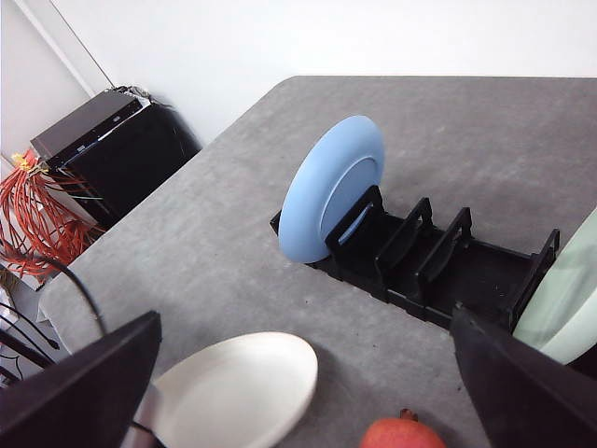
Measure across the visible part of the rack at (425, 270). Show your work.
True size ≈ 22.7 cm
Edge pixels: (327, 236), (536, 287)
Size in pixels = sqrt((536 - 327)^2 + (287 - 236)^2) = 215 px
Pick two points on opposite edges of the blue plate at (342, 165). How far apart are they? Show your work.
True size ≈ 18.6 cm
Edge pixels: (283, 253), (375, 124)
Size in pixels = sqrt((375 - 283)^2 + (253 - 124)^2) = 158 px
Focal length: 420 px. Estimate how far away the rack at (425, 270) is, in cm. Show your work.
Depth = focal length * true size / size in pixels = 420 * 22.7 / 215 = 44.3 cm
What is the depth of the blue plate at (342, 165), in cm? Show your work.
Depth = focal length * true size / size in pixels = 420 * 18.6 / 158 = 49.4 cm
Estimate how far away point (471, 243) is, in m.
0.503
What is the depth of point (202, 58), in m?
1.353
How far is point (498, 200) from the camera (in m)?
0.551
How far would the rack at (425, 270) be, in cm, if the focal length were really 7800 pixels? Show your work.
Depth = focal length * true size / size in pixels = 7800 * 22.7 / 215 = 823.5 cm
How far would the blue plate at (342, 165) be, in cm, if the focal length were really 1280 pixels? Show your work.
Depth = focal length * true size / size in pixels = 1280 * 18.6 / 158 = 150.7 cm
